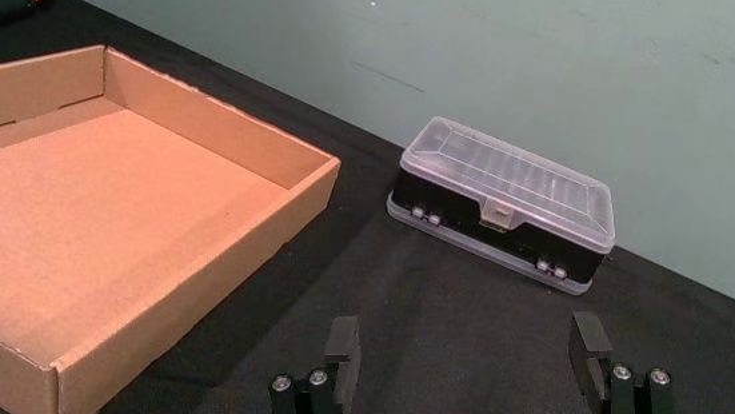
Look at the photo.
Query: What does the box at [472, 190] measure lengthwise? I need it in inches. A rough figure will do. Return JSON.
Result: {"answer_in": 6}
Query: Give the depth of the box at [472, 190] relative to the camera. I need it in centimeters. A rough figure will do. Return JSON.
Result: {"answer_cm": 35}
